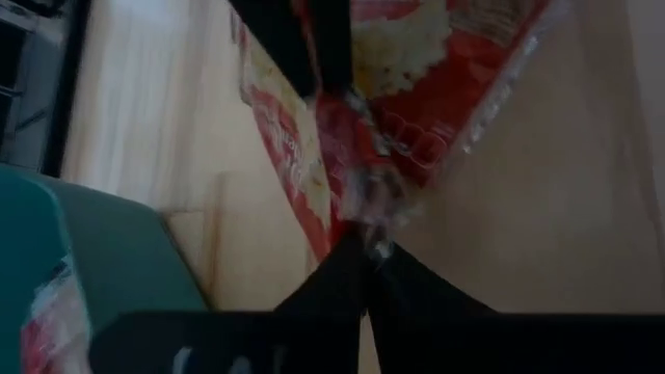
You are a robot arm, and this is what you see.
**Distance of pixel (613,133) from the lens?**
0.115m, roughly.

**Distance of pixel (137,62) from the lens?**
0.343m, roughly.

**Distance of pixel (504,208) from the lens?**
0.129m, roughly.

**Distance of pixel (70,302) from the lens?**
0.204m, roughly.

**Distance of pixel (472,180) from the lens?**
0.138m, roughly.

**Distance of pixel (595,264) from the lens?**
0.111m, roughly.

